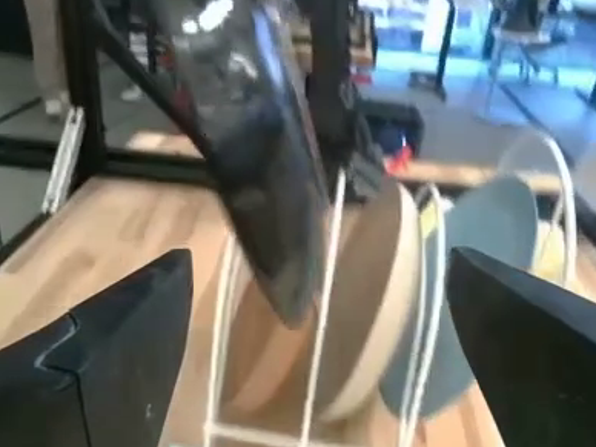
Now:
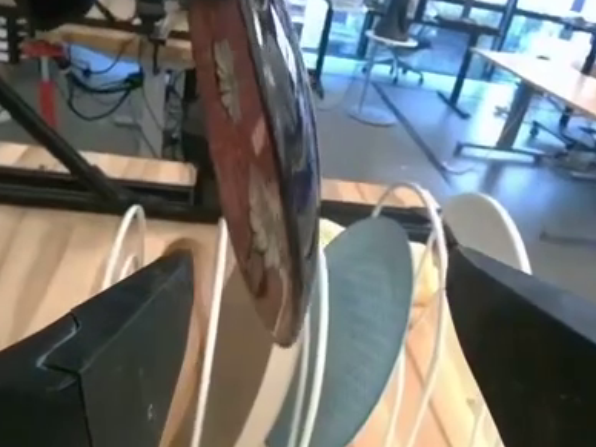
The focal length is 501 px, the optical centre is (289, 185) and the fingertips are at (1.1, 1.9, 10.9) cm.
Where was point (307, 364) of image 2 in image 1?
[424, 314]
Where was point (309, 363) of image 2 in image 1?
[425, 313]
